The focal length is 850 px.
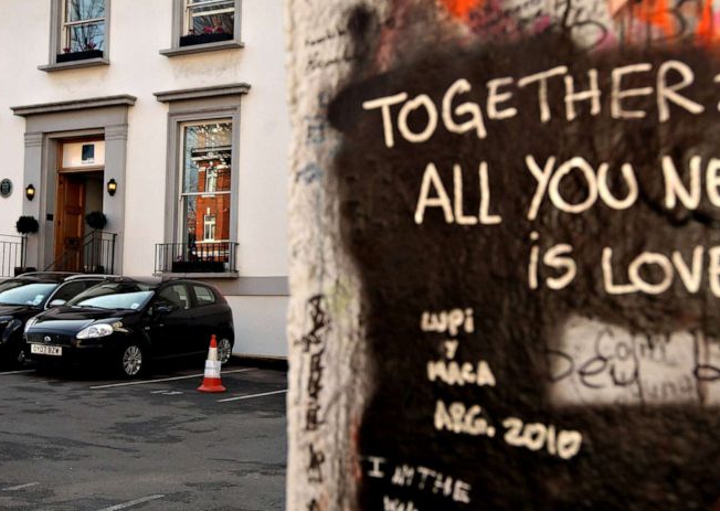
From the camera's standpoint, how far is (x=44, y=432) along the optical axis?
869cm

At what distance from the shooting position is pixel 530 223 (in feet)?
4.23

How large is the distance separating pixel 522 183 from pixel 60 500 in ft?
18.5

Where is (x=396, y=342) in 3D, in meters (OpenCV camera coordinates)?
(0.06, 0.15, 1.43)

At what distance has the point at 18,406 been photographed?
33.2ft

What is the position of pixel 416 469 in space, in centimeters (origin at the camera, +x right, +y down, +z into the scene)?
(9, 35, 140)

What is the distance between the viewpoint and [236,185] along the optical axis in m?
16.8

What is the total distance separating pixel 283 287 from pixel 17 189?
6959 millimetres

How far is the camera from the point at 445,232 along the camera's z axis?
4.53 feet

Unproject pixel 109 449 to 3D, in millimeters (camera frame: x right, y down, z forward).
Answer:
(-2311, 1798, 7948)

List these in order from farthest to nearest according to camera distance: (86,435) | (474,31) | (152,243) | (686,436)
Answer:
(152,243), (86,435), (474,31), (686,436)

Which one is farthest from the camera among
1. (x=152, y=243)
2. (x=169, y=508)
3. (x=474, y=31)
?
(x=152, y=243)

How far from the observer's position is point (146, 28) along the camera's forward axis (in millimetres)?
17868

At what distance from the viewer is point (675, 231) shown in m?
1.17

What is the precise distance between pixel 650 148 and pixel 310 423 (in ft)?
2.51

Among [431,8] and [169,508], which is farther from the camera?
[169,508]

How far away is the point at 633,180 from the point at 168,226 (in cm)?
1666

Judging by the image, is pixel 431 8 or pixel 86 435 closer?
pixel 431 8

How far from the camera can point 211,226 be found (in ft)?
56.6

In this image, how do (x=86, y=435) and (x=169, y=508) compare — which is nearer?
(x=169, y=508)

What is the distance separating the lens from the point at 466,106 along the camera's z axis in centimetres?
137

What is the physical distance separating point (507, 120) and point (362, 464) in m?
0.63

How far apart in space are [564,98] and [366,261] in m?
0.44
